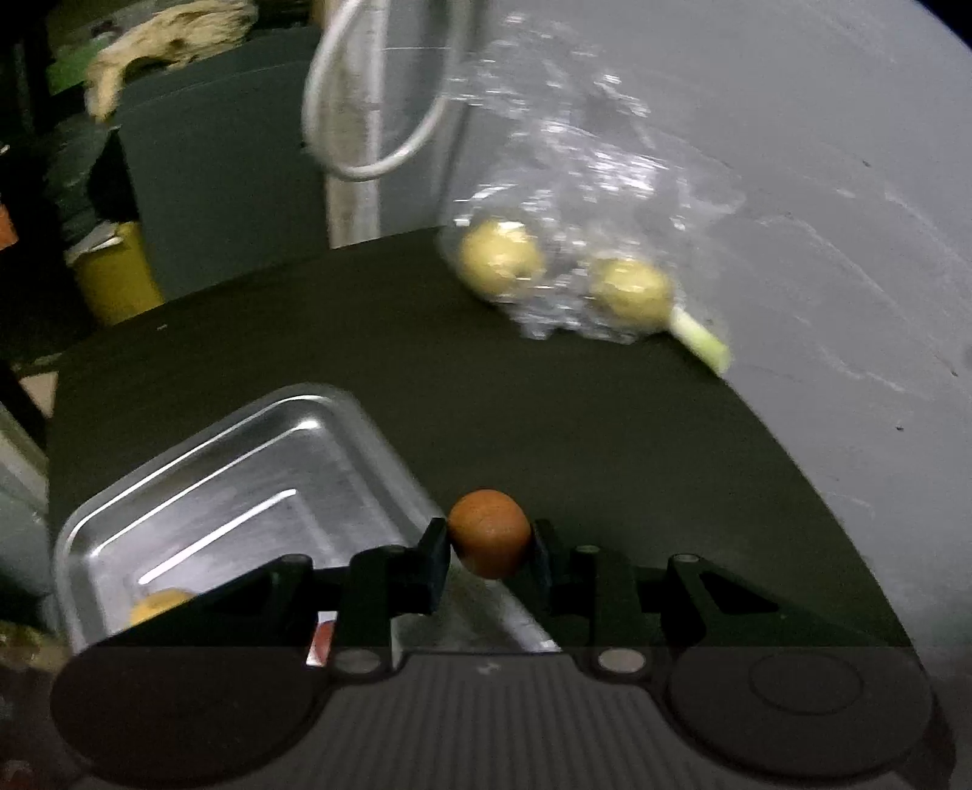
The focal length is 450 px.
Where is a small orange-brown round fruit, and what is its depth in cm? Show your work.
Pixel: (491, 533)
Endpoints: (458, 555), (522, 512)
Size in pixels = √((522 − 458)² + (555 − 512)²) = 77 px
True size ≈ 2.5 cm
Depth = focal length × true size / size in pixels = 450 × 2.5 / 77 = 14.6 cm
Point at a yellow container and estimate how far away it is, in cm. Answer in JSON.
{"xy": [116, 297], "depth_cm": 105.7}
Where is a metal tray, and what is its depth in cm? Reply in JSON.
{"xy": [295, 473], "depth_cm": 22.0}
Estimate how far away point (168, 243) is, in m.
0.743
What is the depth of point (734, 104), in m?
0.208
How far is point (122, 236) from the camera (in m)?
0.932
